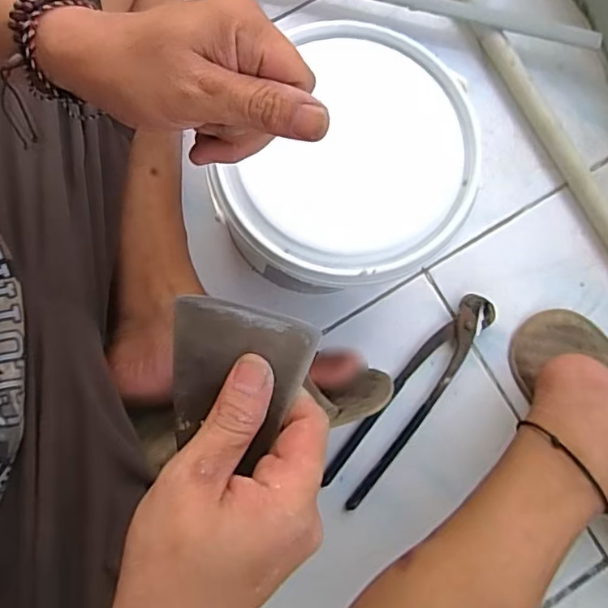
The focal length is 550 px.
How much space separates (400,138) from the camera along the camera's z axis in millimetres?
351

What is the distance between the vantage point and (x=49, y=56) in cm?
21.6

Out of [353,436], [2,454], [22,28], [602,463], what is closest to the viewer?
[22,28]

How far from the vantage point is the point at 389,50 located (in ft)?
1.151

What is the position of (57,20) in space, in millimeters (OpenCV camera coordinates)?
(-107, -123, 215)

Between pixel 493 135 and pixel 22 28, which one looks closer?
pixel 22 28

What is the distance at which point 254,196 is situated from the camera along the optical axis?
0.328 meters

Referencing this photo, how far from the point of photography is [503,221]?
1.790ft

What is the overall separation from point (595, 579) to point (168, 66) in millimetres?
569

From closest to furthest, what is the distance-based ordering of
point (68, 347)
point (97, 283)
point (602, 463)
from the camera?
point (68, 347)
point (97, 283)
point (602, 463)

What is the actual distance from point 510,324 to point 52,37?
0.466 metres

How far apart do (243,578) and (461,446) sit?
0.343 meters

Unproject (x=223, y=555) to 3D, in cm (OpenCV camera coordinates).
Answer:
(-3.0, 9.1, 21.9)

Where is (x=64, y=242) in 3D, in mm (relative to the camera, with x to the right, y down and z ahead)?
(-163, -43, 360)

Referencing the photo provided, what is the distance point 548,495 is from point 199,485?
0.317 meters

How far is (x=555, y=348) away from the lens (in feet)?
1.742

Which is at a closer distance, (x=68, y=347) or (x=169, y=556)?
(x=169, y=556)

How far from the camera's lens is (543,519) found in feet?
1.430

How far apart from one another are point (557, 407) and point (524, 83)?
30.6cm

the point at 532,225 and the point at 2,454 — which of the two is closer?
the point at 2,454

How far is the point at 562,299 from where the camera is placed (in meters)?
0.550

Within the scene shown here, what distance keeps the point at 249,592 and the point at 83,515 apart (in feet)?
0.497

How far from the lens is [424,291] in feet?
1.759
